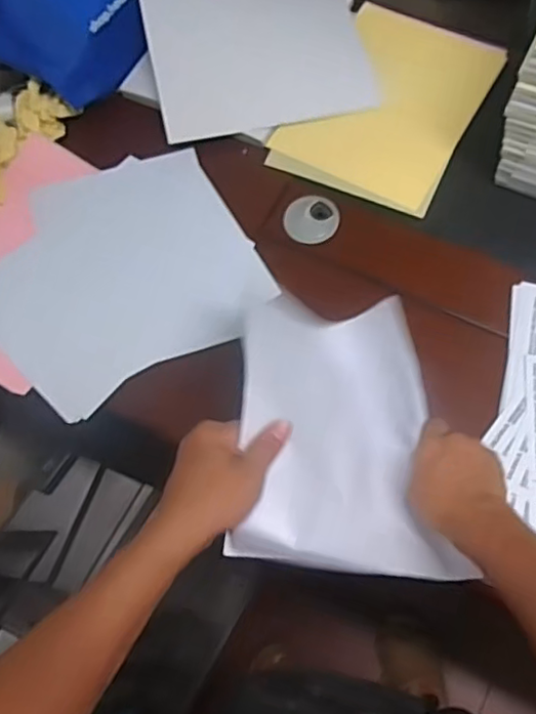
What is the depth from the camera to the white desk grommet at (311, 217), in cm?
77.6
